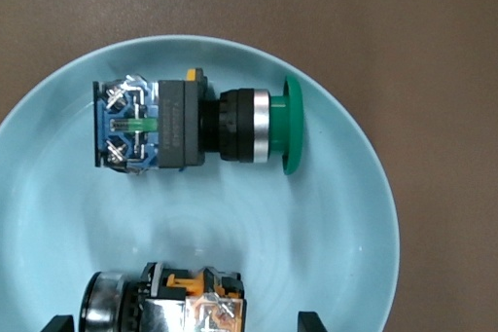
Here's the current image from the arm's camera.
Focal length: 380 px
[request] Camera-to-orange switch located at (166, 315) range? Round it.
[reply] about 15 centimeters
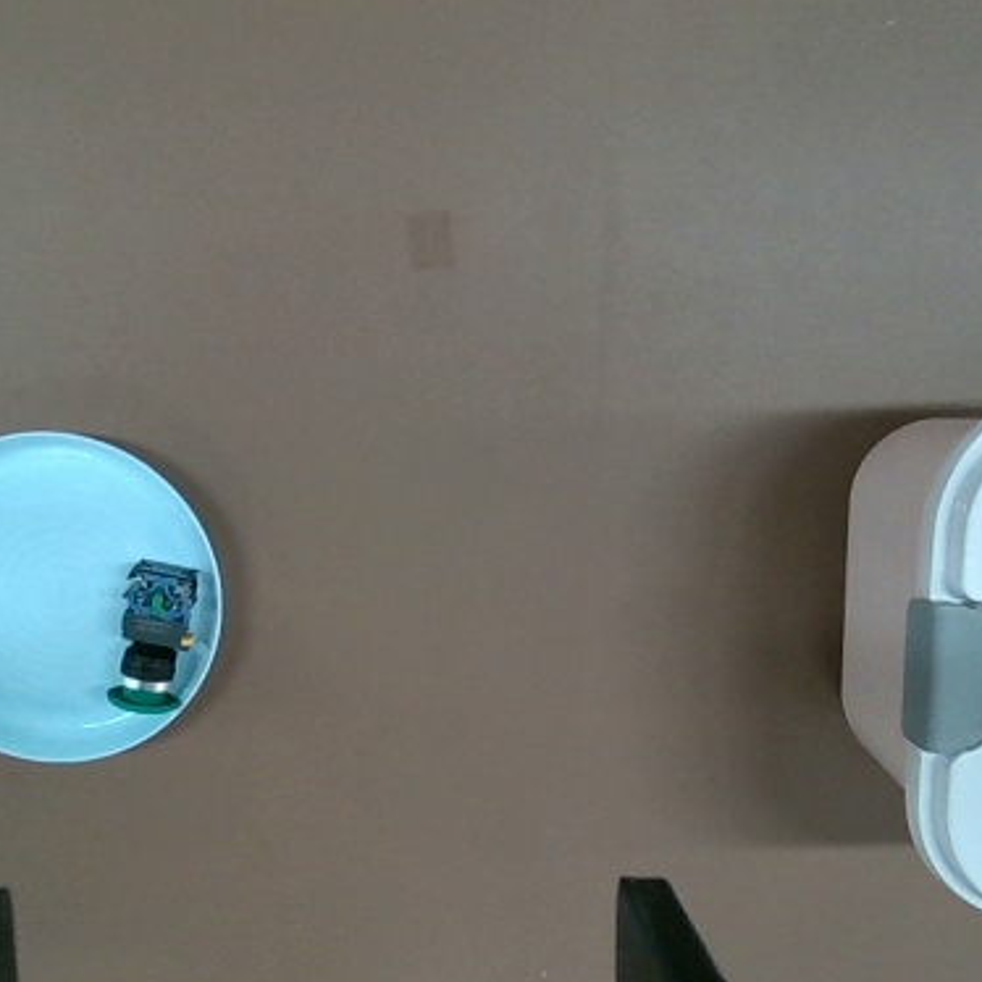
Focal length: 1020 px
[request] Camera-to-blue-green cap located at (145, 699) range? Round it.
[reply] about 55 centimeters
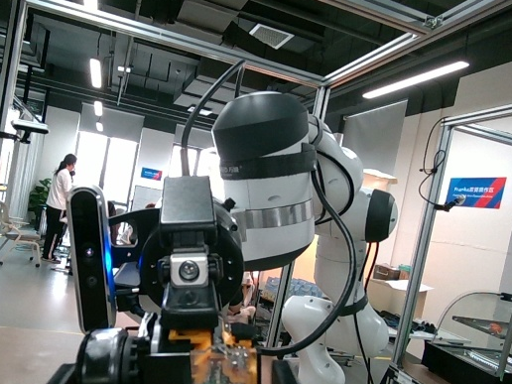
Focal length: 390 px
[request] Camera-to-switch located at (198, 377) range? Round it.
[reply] about 14 centimeters
